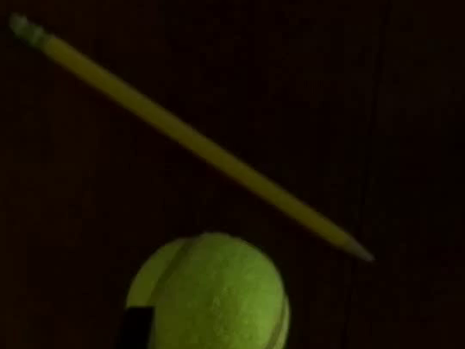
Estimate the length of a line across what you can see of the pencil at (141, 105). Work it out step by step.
Real span ≈ 17.9 cm
Edge pixels: (9, 18), (374, 260)
Span in the image = sqrt((374 - 9)^2 + (260 - 18)^2) = 438 px
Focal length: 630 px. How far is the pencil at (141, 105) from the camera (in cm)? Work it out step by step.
Distance from the camera = focal length * real span / span in the image = 630 * 17.9 / 438 = 25.7 cm
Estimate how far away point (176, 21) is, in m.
0.244
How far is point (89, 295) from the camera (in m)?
0.287
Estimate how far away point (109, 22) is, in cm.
24.4
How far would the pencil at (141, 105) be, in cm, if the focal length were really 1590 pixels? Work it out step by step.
Distance from the camera = focal length * real span / span in the image = 1590 * 17.9 / 438 = 65.0 cm
